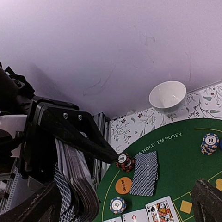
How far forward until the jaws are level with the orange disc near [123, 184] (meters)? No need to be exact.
It's 0.20 meters.
